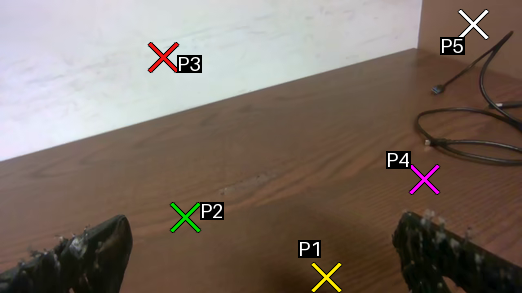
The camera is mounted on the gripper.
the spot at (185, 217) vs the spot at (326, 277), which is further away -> The spot at (185, 217)
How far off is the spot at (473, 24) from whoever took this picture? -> 51.8 cm
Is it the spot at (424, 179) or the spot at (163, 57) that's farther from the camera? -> The spot at (163, 57)
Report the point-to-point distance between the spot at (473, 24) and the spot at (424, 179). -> 41.4 cm
